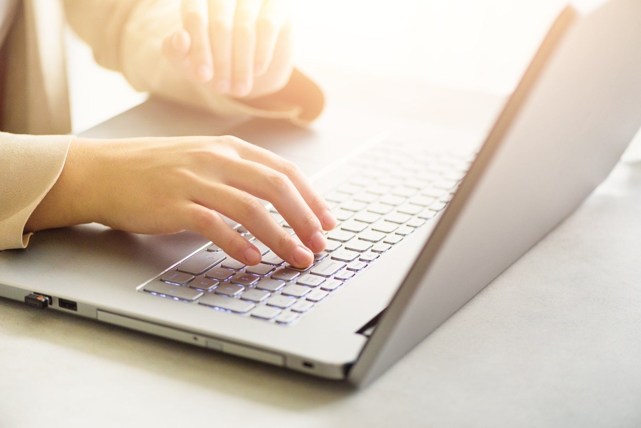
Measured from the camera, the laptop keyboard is 610 mm away.
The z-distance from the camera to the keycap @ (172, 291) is 557 mm.
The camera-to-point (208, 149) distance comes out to 622 mm.
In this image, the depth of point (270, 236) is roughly 585 mm.
